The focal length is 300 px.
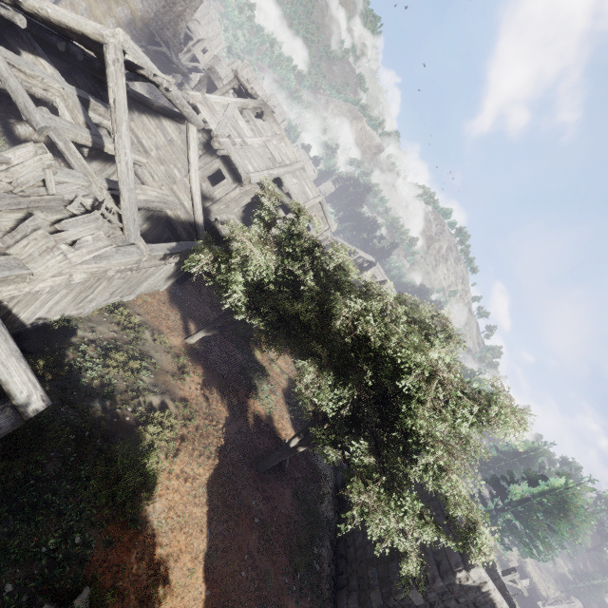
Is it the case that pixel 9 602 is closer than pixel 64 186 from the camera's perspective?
Yes

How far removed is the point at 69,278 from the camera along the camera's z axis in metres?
7.18

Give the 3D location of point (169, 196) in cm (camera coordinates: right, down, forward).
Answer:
(-580, -466, 1312)

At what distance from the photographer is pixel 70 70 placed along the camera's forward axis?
490 inches

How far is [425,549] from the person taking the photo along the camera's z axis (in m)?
10.5

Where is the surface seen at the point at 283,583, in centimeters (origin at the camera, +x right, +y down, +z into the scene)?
(-61, 842, 915)

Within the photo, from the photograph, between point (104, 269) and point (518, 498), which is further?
point (518, 498)

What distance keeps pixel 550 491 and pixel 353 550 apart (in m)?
19.3

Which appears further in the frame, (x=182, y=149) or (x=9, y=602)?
(x=182, y=149)

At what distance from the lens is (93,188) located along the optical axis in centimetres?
909

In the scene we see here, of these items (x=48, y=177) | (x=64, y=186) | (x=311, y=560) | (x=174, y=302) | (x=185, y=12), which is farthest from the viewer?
(x=185, y=12)

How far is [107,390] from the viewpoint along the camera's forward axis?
873 cm

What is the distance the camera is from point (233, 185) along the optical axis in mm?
16562

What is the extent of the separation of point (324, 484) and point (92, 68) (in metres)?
19.6

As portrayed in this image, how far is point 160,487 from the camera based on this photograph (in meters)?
7.55

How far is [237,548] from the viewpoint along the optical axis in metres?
8.49

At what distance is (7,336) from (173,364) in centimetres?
666

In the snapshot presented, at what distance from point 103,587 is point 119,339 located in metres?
6.84

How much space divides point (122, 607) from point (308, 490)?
25.9 ft

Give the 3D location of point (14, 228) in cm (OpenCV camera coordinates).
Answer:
(-586, -153, 616)

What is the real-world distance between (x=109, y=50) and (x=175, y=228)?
647 centimetres

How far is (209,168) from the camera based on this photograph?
53.7 ft

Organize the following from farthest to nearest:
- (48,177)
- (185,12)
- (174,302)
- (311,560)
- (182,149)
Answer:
(185,12) → (174,302) → (182,149) → (311,560) → (48,177)
